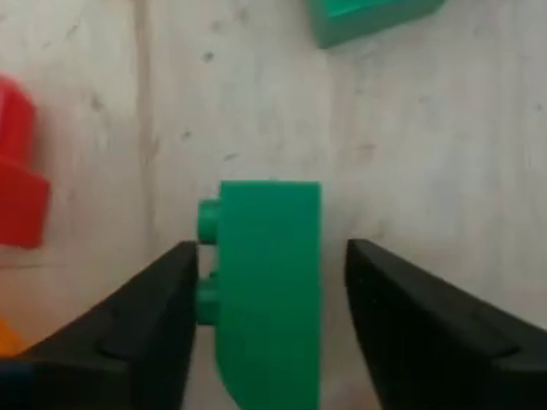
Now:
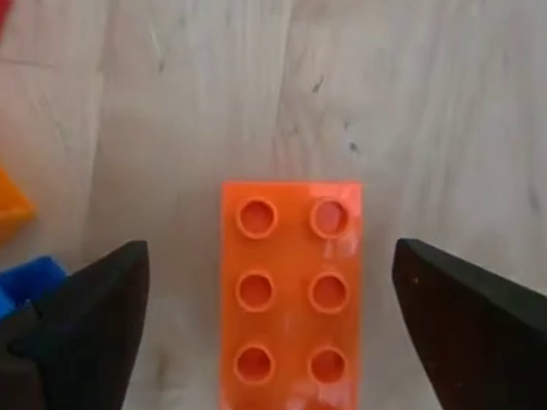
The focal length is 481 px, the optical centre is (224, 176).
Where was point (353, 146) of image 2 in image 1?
hidden
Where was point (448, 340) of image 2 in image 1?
on the gripper
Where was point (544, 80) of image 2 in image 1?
out of view
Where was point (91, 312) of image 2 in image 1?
on the gripper
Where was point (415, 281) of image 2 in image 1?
on the gripper
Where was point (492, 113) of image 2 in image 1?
out of view
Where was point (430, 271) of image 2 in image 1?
on the gripper
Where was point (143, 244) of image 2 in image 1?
on the gripper
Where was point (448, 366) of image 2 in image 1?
on the gripper
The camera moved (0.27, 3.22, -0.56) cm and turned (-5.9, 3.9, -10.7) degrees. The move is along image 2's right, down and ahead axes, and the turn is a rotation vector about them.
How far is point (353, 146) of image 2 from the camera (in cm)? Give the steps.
Same point in image 1: hidden, so can't triangulate
Depth by eye ≈ 12.6 cm
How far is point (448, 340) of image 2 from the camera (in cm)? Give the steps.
Same point in image 1: it moves with the camera, so can't triangulate
Depth by eye ≈ 8.4 cm
